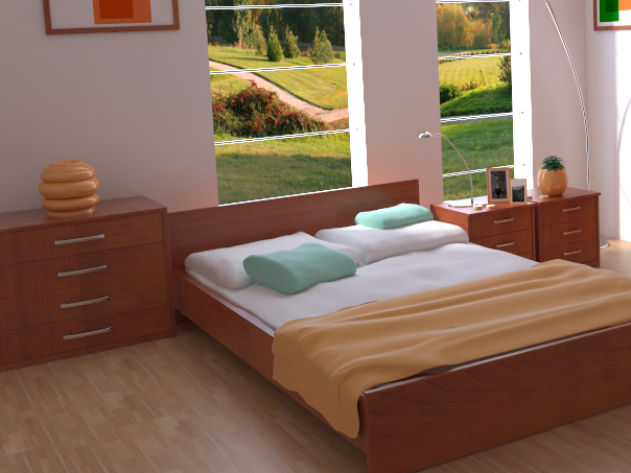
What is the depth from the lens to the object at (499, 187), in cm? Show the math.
Edges: (498, 167), (498, 203)
Real size parallel to the image plane ≈ 20.1 cm
Size in pixels = 203 - 167 = 36 px
Focal length ≈ 930 px
Distance = focal length · real size / size in pixels = 930 · 20.1 / 36 = 519.2 cm
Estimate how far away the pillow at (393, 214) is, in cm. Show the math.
Edges: (356, 224), (428, 209)
Real size parallel to the image plane ≈ 38.5 cm
Size in pixels = √((428 - 356)² + (224 - 209)²) = 74 px
Distance = focal length · real size / size in pixels = 930 · 38.5 / 74 = 483.9 cm
